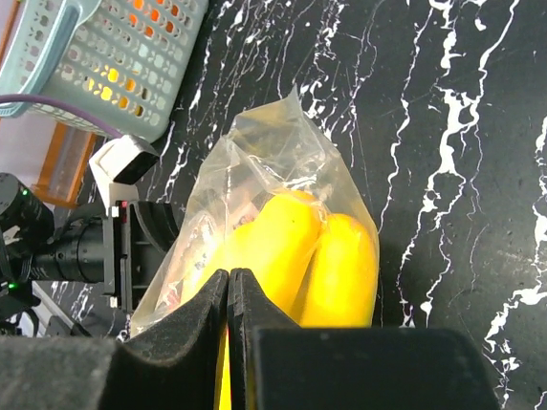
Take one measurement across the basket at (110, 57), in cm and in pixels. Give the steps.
Actual size ~ 23.4 cm
Edges: (20, 23), (183, 72)
Size in the image = sqrt((183 - 20)**2 + (72 - 23)**2) = 170 px
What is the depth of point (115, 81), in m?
0.43
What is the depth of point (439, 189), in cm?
25.5
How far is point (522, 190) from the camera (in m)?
0.22
